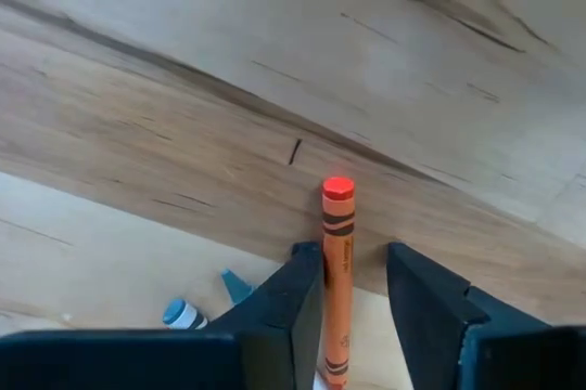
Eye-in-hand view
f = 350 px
The move that takes the tool tip to the orange crayon, in its own frame, is 7 mm left, 26 mm up and 9 mm back.
